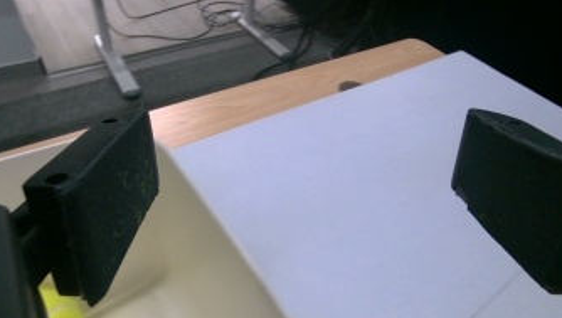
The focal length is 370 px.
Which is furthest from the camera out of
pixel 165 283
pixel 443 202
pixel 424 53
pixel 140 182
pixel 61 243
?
pixel 424 53

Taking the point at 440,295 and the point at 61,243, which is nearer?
the point at 61,243

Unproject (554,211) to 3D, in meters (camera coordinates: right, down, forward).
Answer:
(0.053, 0.010, 0.070)

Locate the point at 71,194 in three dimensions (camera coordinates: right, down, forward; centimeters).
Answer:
(-3.6, 0.6, 6.3)

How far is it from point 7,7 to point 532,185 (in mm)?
1728

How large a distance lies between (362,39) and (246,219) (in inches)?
59.02

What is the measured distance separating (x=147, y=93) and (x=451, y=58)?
1293 mm

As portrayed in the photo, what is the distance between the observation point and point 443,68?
613 mm

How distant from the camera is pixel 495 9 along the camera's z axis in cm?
125.7

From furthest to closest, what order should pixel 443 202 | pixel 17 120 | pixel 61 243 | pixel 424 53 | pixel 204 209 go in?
pixel 17 120 → pixel 424 53 → pixel 443 202 → pixel 204 209 → pixel 61 243

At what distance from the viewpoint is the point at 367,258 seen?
1.078ft

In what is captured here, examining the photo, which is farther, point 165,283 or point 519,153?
point 165,283

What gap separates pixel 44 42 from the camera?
176.8cm

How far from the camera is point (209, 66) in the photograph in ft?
5.90

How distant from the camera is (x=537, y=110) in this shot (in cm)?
55.7

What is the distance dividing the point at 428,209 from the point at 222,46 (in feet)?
5.81

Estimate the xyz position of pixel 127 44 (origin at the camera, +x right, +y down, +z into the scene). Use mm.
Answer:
(-776, -576, 1838)

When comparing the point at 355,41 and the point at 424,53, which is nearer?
the point at 424,53

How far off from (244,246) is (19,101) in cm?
154.2

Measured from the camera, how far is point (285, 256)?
318 millimetres

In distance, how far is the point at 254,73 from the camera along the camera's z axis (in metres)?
1.79

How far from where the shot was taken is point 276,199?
14.28 inches
